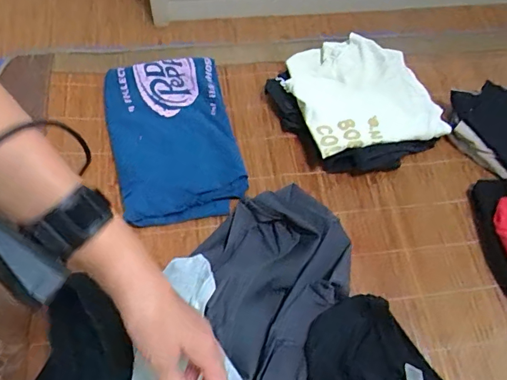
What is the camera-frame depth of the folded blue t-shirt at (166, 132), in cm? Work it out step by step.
Edges: (160, 59), (191, 219)
Physical size parallel to the image plane ≈ 25.2 cm
Size in pixels = √((191 - 160)² + (219 - 59)²) = 163 px
Focal length ≈ 460 px
Distance = focal length · physical size / size in pixels = 460 · 25.2 / 163 = 71.1 cm
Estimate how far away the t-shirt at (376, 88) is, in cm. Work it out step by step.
Edges: (285, 63), (451, 130)
Physical size parallel to the image plane ≈ 28.8 cm
Size in pixels = √((451 - 285)² + (130 - 63)²) = 179 px
Distance = focal length · physical size / size in pixels = 460 · 28.8 / 179 = 74.0 cm
